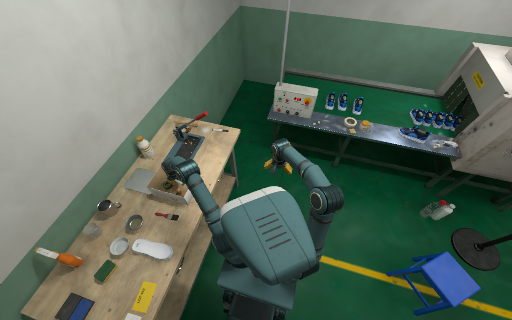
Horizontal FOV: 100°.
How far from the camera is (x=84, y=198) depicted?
1.28 m

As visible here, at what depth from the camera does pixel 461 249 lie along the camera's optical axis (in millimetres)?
2073

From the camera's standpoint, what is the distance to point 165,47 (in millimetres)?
1661

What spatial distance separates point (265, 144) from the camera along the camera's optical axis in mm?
2889

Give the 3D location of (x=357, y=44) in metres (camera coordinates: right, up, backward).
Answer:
(1.324, 1.507, -2.827)

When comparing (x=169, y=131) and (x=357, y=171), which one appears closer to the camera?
(x=169, y=131)

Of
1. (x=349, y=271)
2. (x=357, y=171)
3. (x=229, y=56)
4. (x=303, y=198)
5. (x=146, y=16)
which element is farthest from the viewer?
(x=229, y=56)

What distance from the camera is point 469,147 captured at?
5.828ft

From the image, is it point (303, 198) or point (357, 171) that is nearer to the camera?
point (303, 198)

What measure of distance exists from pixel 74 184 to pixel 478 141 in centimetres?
281.5

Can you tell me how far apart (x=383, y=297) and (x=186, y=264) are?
1.71 meters

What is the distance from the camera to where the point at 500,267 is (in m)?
2.02

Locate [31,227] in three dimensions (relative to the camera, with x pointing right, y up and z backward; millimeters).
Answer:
(-1081, -325, -1043)

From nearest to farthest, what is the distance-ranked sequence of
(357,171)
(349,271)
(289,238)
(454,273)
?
(289,238) < (454,273) < (349,271) < (357,171)

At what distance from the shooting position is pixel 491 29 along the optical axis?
234.8cm

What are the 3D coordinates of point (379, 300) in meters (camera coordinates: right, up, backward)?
(1.062, -1.208, -1.863)

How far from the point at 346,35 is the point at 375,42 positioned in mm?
372

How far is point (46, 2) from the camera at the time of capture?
90.2 cm

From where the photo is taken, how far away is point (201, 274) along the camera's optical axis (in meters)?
1.98

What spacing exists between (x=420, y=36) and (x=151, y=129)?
3157mm

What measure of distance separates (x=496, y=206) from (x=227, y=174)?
296.1 cm

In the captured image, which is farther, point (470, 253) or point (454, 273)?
point (470, 253)

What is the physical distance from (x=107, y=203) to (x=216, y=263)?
1.12 m
